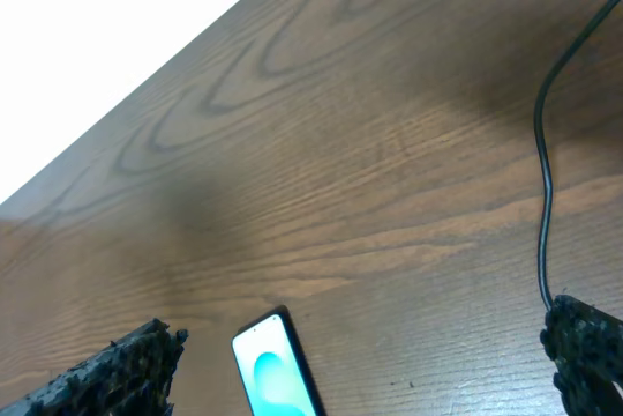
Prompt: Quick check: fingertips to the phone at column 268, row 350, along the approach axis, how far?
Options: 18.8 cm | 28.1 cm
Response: 18.8 cm

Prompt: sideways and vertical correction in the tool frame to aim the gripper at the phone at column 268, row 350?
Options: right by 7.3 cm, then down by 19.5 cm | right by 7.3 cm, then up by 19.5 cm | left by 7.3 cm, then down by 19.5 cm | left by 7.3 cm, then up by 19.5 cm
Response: left by 7.3 cm, then down by 19.5 cm

